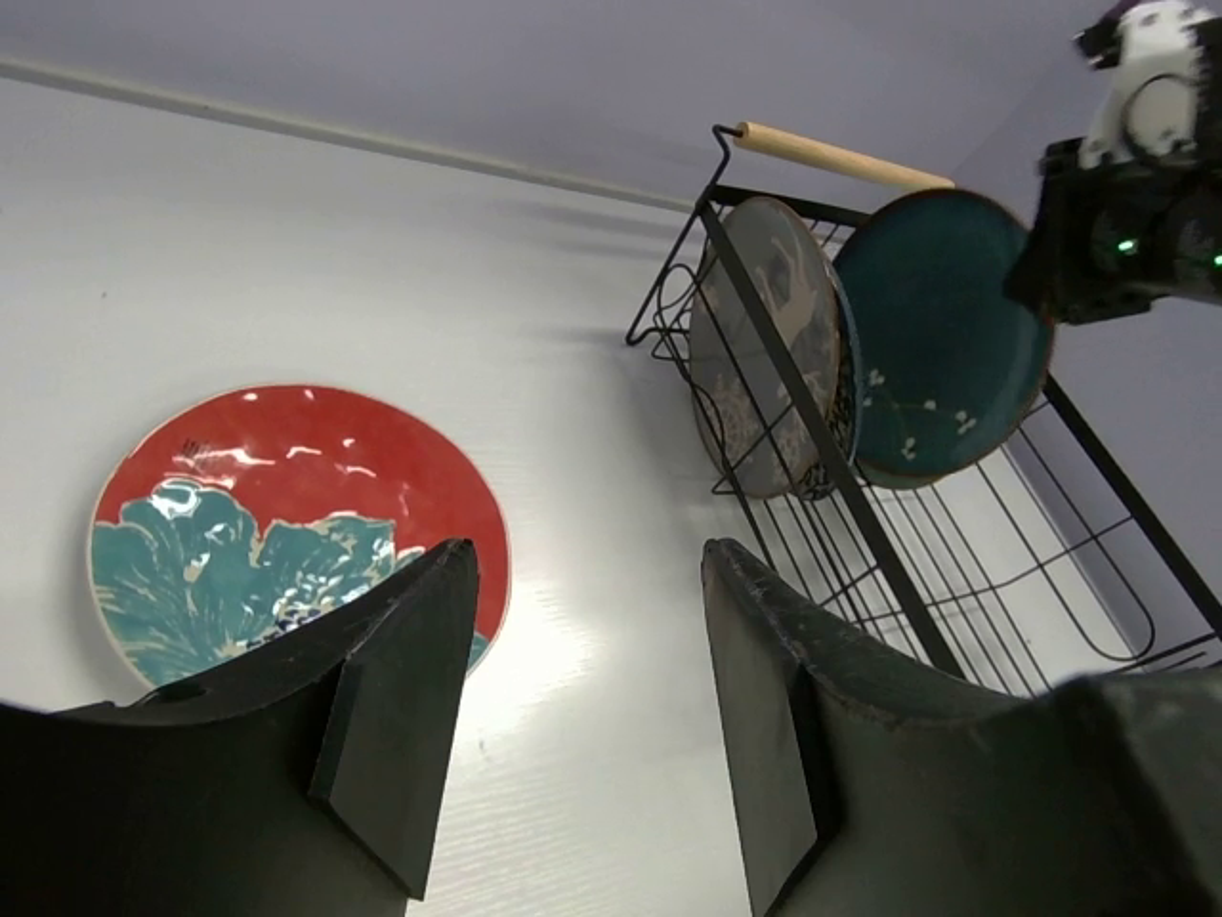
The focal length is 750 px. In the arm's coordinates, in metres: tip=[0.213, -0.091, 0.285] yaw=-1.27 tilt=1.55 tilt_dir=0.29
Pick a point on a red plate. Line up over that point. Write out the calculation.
Red plate: pixel (287, 526)
Where the gripper would land: (351, 835)
Error right in the picture ≈ -0.067 m
Error up in the picture ≈ 0.146 m
Picture right, in the arm's axes = (cos(yaw), sin(yaw)) = (cos(-1.27), sin(-1.27)) = (0.296, -0.955)
Picture up, in the arm's axes = (-sin(yaw), cos(yaw)) = (0.955, 0.296)
Move = error right × picture right + error up × picture up = -0.067 × (0.296, -0.955) + 0.146 × (0.955, 0.296) = (0.120, 0.107) m
Target = tip + move = (0.213, -0.091) + (0.120, 0.107) = (0.333, 0.016) m
Length of the move = √(0.120² + 0.107²) = 0.161 m
Lined up already (within 0.02 m)? 0.161 ≥ 0.02, so no
